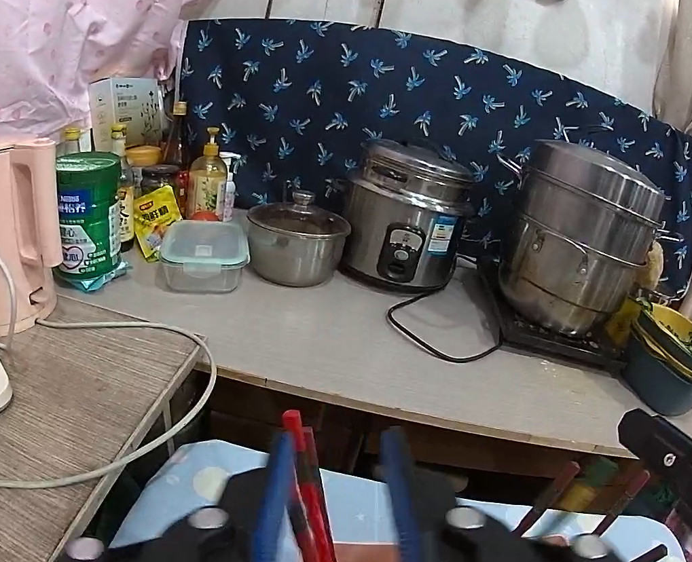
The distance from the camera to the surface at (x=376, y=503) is 400 mm.
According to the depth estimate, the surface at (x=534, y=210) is 673 mm from the camera.
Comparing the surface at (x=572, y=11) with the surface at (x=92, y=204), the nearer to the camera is the surface at (x=92, y=204).
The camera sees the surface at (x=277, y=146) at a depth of 1024 mm.
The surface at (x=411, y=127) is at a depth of 932 mm.
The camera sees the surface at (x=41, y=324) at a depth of 450 mm.
